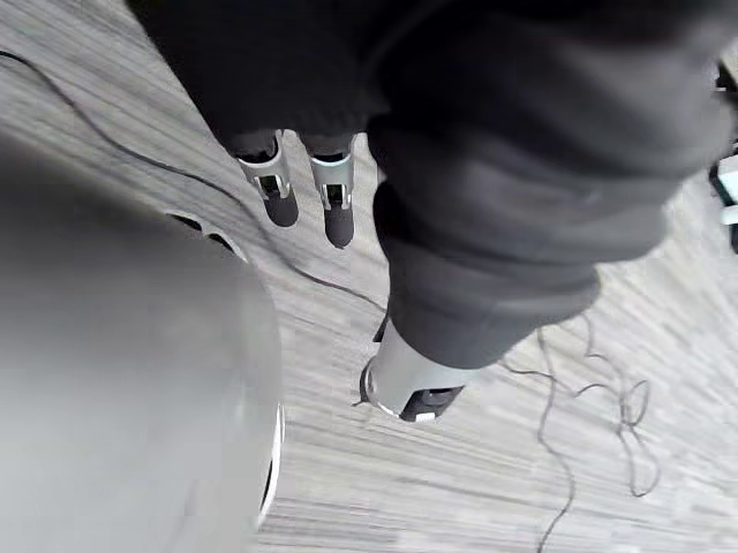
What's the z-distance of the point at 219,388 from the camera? Maybe 10.7 centimetres.
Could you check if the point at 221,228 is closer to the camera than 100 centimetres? yes
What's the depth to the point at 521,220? Estimated at 6.0 centimetres.
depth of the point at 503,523 Maybe 87.5 centimetres.
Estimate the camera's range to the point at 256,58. The point at 256,58 sits about 6.5 centimetres away.
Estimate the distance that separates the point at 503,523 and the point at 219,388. Around 101.5 centimetres.
